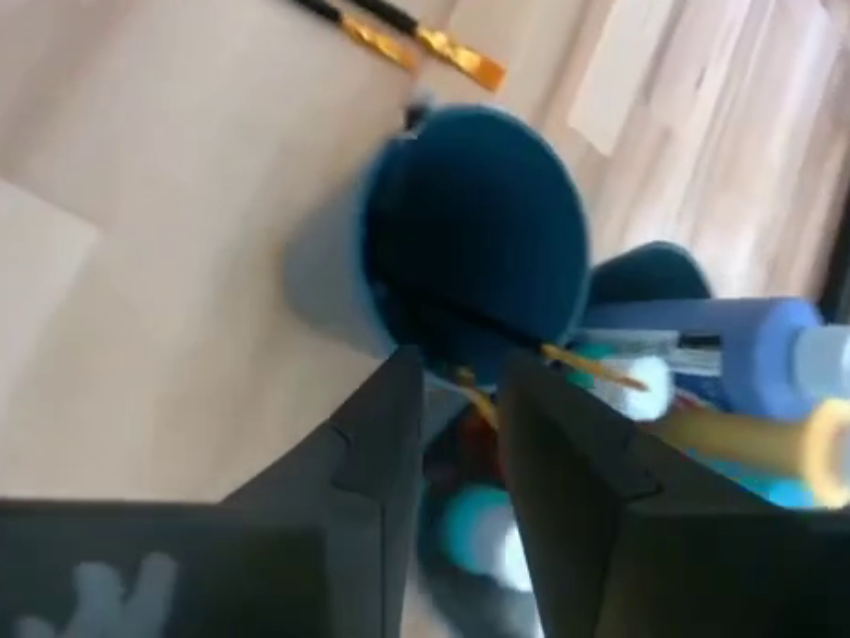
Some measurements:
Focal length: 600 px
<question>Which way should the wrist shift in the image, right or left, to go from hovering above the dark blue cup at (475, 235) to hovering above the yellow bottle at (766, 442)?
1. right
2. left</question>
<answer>1</answer>
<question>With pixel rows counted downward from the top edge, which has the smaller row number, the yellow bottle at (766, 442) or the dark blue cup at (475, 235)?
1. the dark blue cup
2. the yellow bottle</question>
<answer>1</answer>
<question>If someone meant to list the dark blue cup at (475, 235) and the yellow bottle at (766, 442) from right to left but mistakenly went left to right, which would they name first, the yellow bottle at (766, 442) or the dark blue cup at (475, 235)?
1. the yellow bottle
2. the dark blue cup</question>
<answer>2</answer>
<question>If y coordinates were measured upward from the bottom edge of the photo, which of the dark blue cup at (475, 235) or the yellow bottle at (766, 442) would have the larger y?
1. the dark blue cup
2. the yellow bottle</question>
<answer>1</answer>
